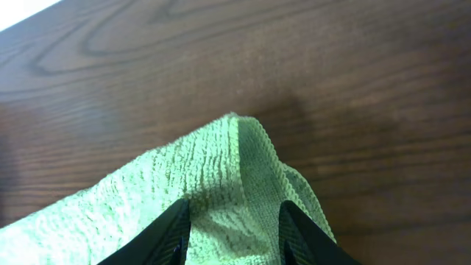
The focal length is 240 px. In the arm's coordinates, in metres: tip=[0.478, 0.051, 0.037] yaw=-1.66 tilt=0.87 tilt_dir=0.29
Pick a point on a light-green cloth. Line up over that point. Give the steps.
Light-green cloth: at (219, 168)
Spot straight below the gripper: (236, 219)
Error right in the image ≈ -0.005 m
Error up in the image ≈ 0.020 m
Image right, in the arm's axes = (cos(yaw), sin(yaw)) = (cos(-1.66), sin(-1.66)) = (-0.089, -0.996)
Image up, in the arm's axes = (-sin(yaw), cos(yaw)) = (0.996, -0.089)
Move = error right × image right + error up × image up = -0.005 × (-0.089, -0.996) + 0.020 × (0.996, -0.089) = (0.020, 0.003) m
New position = tip + move = (0.478, 0.051) + (0.020, 0.003) = (0.498, 0.054) m
Distance to move = √(0.020² + 0.003²) = 0.02022 m
Lined up already (within 0.02 m)? 0.02022 ≥ 0.02, so no
